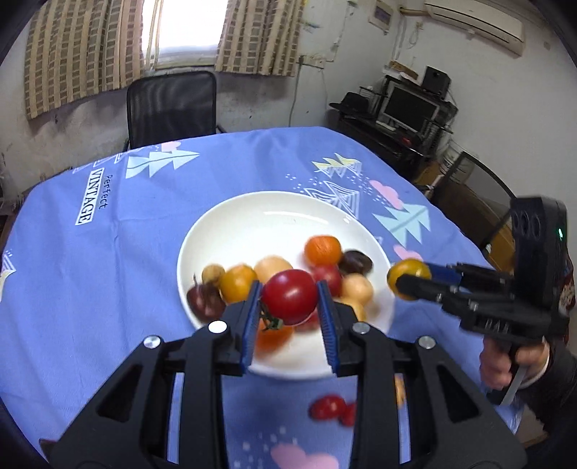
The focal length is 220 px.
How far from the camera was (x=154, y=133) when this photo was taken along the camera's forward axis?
0.788m

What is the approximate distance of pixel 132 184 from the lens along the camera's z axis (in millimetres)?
321

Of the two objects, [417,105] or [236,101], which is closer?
[236,101]

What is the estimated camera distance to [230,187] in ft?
1.213

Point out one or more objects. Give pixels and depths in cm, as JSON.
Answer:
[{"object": "red tomato", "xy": [289, 296], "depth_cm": 10.3}, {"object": "blue patterned tablecloth", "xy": [108, 252], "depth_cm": 22.3}, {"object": "white plate", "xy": [230, 231], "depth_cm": 28.4}]

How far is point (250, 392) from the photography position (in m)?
0.162

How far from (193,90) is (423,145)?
54.72 inches

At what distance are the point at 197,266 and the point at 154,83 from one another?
36.69 inches

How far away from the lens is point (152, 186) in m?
0.331

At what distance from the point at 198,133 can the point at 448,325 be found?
1107 mm

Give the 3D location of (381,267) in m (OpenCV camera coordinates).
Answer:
(0.123, 0.051, 0.271)

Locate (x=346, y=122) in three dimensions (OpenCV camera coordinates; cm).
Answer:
(40.5, -74.3, 139.2)

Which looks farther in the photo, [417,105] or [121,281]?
[417,105]

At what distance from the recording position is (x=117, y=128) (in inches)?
32.24

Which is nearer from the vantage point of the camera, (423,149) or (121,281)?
(121,281)

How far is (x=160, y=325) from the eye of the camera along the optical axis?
0.186 meters

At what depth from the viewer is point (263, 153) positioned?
1.541 ft

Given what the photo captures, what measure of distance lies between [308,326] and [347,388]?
82mm
